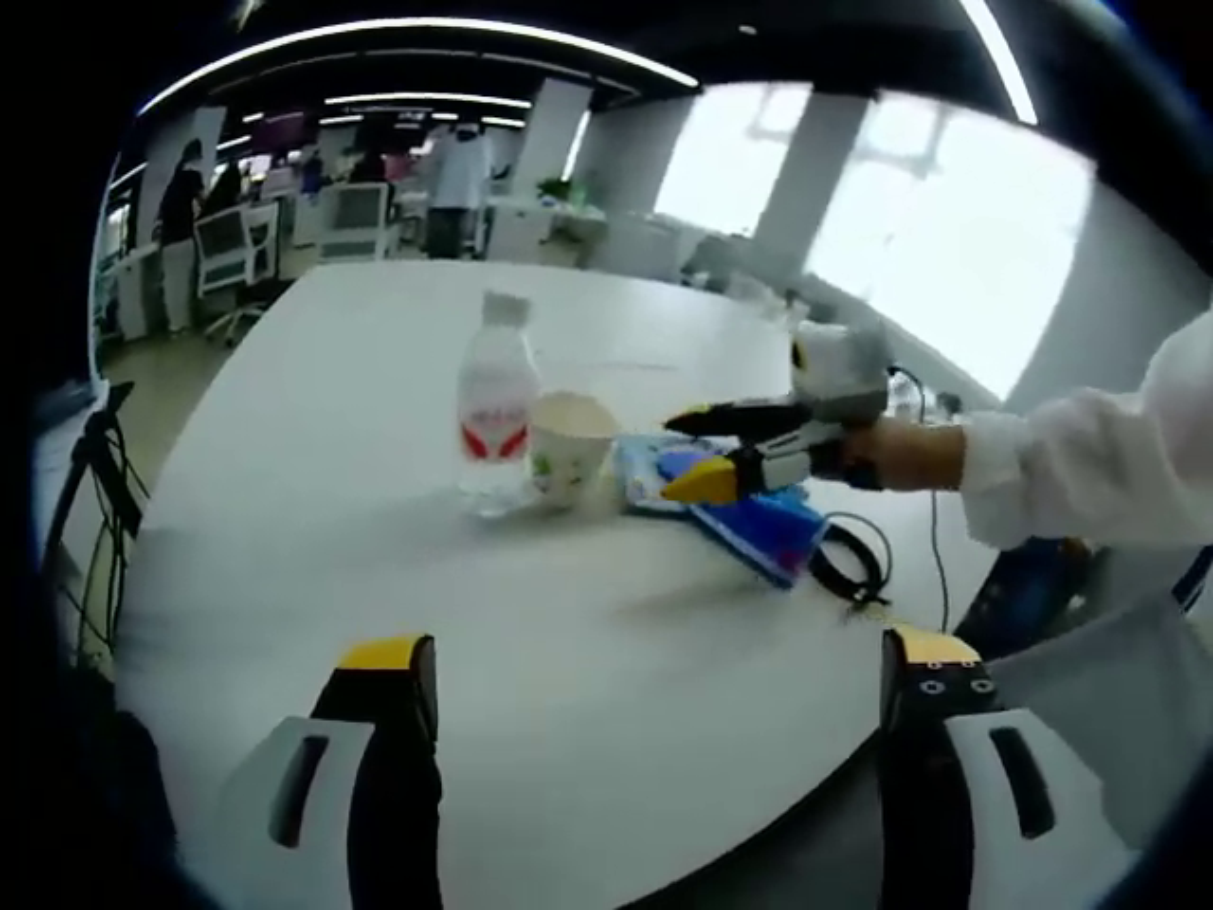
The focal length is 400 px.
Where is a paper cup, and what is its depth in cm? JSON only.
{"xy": [558, 427], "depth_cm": 31.1}
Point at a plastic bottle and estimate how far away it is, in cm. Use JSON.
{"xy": [499, 378], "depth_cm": 23.4}
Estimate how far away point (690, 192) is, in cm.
351.0
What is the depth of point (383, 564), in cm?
23.8
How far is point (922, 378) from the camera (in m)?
2.006
